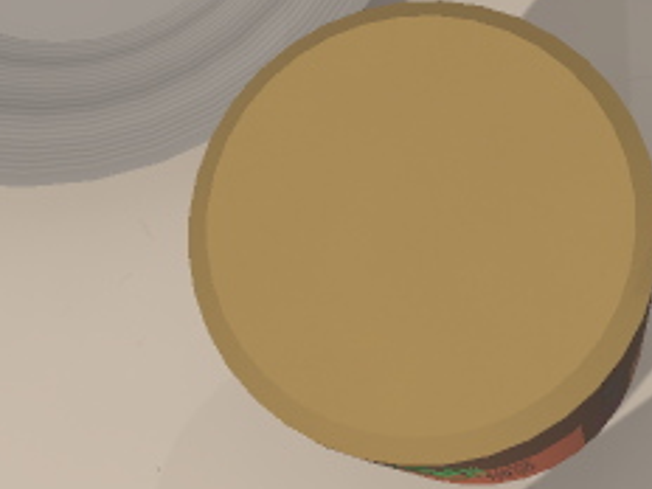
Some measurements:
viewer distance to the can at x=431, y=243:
21.7 centimeters.
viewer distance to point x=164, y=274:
34.0 centimeters.
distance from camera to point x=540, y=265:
21.3 centimeters.
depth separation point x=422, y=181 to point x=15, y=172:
11.2 centimeters.
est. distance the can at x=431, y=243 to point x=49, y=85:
15.4 centimeters.
